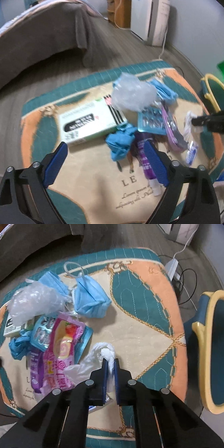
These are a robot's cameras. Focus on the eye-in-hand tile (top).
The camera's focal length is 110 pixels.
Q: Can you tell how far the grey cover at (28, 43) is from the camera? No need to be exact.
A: It's 16 inches away.
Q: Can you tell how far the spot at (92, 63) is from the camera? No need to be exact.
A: It's 26 inches away.
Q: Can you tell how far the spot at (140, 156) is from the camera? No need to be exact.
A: It's 7 inches away.
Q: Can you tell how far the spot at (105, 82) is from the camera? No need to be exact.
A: It's 10 inches away.
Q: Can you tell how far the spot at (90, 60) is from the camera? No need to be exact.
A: It's 26 inches away.
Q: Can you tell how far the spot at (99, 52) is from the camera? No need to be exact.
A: It's 31 inches away.
